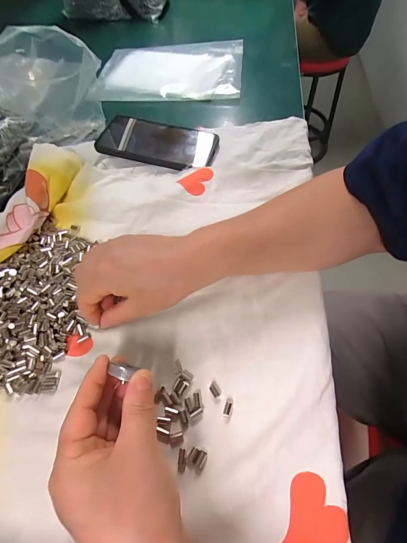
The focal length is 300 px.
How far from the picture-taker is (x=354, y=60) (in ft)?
3.729

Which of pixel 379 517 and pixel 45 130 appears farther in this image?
pixel 45 130

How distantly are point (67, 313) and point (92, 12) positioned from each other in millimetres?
733

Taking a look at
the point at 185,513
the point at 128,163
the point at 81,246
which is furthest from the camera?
the point at 128,163

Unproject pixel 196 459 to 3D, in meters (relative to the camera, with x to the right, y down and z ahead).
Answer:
(-0.006, 0.140, 0.222)

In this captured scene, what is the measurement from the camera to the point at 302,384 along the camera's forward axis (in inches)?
9.61

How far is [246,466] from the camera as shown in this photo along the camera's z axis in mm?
212

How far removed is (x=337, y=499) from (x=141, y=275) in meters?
0.213

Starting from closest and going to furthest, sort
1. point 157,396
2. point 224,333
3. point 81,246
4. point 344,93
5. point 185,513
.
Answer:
point 185,513 → point 157,396 → point 224,333 → point 81,246 → point 344,93

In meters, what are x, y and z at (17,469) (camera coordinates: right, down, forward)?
(-0.142, 0.151, 0.228)

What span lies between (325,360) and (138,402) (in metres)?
0.158

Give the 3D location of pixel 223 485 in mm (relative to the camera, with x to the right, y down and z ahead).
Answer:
(14, 152, 211)

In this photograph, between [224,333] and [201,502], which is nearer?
[201,502]

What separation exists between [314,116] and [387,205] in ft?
4.930

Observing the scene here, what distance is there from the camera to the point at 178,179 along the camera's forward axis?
38.5 cm

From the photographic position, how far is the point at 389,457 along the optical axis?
40.5 cm

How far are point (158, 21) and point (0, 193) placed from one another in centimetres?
57.7

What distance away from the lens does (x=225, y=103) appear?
483mm

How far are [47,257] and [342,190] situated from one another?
307 millimetres

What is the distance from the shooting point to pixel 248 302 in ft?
0.942

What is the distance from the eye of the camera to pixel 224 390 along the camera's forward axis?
24.9cm

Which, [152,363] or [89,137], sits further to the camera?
[89,137]

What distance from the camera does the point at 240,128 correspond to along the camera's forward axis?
441 millimetres
